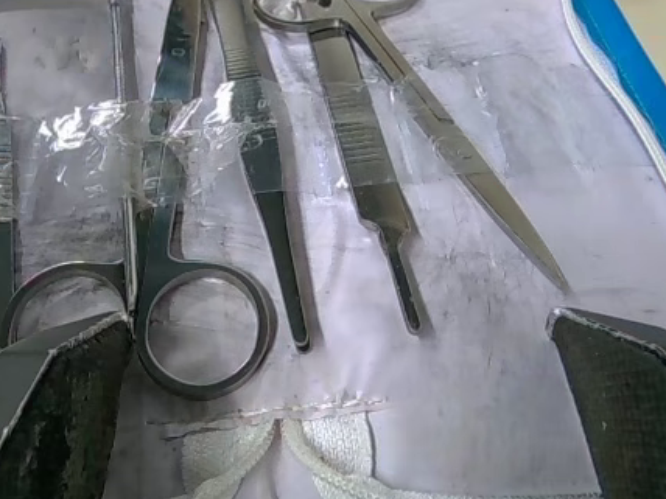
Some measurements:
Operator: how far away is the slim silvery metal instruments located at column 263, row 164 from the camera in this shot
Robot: ~12.0 cm.
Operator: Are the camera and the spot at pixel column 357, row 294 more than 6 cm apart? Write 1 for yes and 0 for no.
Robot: 1
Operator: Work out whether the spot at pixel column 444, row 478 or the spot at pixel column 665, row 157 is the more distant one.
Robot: The spot at pixel column 665, row 157.
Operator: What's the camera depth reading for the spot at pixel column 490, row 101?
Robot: ~13.6 cm.
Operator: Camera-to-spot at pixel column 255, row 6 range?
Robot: ~15.5 cm.
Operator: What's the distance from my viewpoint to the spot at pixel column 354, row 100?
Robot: ~13.4 cm.
